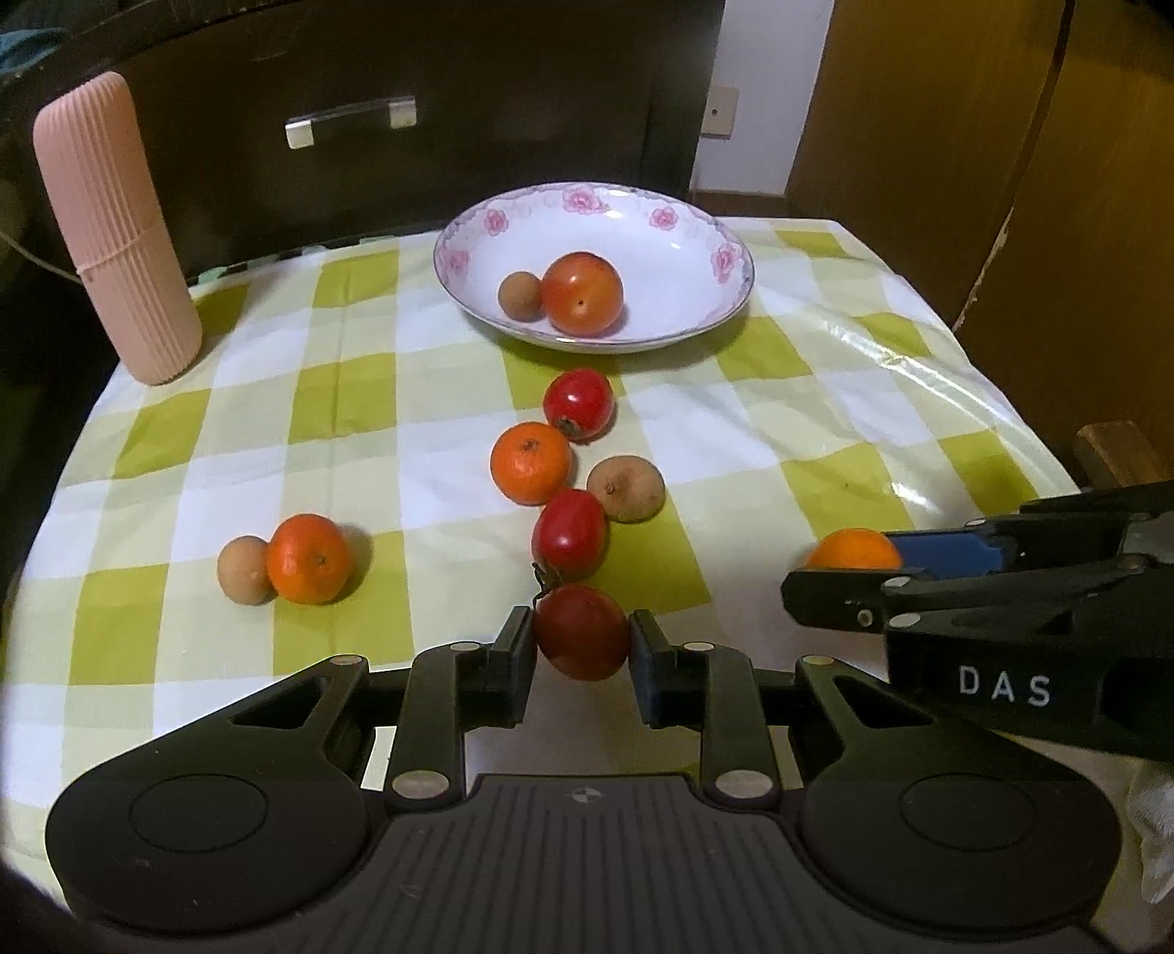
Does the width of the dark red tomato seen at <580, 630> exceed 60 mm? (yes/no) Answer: no
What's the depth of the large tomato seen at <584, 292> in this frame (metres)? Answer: The large tomato seen at <584, 292> sits about 0.261 m away.
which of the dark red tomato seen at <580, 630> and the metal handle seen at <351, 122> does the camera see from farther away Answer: Probably the metal handle.
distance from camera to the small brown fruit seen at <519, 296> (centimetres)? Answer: 27.2 cm, roughly.
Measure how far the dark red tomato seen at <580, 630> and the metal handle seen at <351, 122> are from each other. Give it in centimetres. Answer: It's about 35.6 cm.
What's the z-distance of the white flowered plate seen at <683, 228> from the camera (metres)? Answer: Estimated at 0.335 m.
